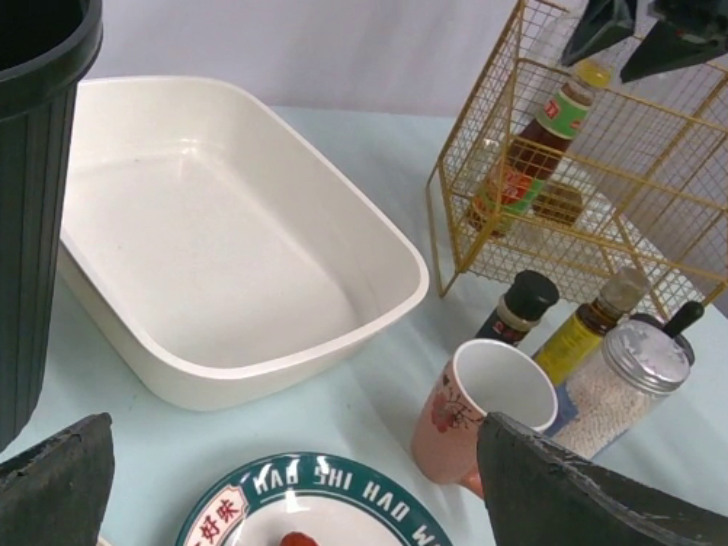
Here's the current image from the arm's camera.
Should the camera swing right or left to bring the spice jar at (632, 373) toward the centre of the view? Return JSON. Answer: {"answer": "right"}
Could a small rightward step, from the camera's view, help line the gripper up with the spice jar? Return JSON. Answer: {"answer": "yes"}
